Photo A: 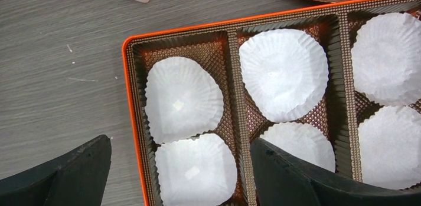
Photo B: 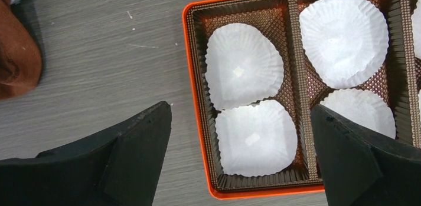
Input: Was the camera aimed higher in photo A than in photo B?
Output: yes
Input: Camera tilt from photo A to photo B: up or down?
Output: down
